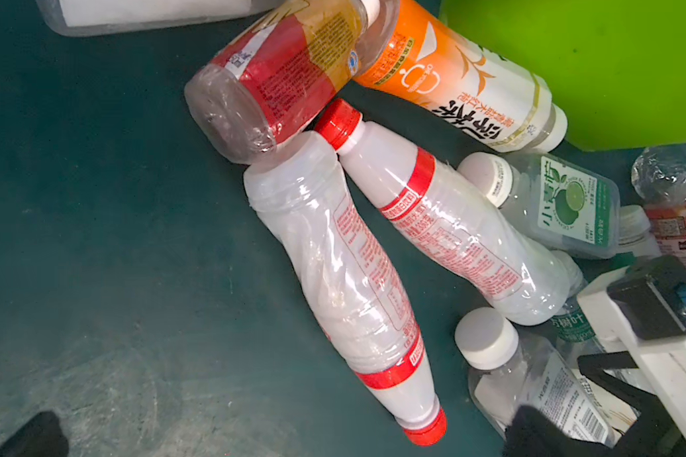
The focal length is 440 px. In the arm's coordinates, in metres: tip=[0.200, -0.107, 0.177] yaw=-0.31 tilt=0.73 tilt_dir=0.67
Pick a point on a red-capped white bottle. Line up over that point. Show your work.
Red-capped white bottle: pixel (343, 273)
Spot straight below the gripper: (140, 305)
Gap right in the picture ≈ 0.093 m
Gap up in the picture ≈ 0.016 m
Picture right, in the arm's axes = (cos(yaw), sin(yaw)) = (cos(-0.31), sin(-0.31)) = (0.952, -0.305)
Picture up, in the arm's axes = (-sin(yaw), cos(yaw)) = (0.305, 0.952)
Move = gap right * picture right + gap up * picture up = 0.093 * (0.952, -0.305) + 0.016 * (0.305, 0.952) = (0.093, -0.013) m
Target = tip + move = (0.200, -0.107) + (0.093, -0.013) = (0.293, -0.120) m
Distance to move = sqrt(0.093^2 + (-0.013)^2) = 0.094 m
Already lined up (within 0.02 m)? 0.094 >= 0.02, so no
